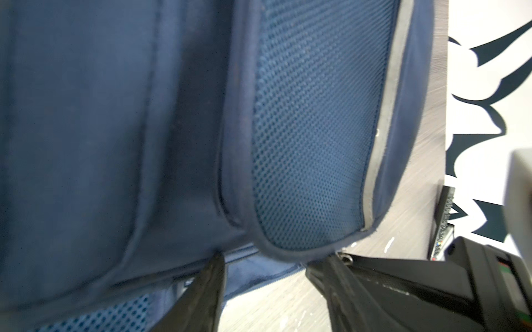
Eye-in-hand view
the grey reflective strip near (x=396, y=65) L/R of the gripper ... Right
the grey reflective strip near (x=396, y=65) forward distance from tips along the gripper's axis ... 4.0 cm
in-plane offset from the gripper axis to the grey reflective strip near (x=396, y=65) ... Right: 6.3 cm and up: 8.6 cm
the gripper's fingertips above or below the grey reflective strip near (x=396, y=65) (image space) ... Below
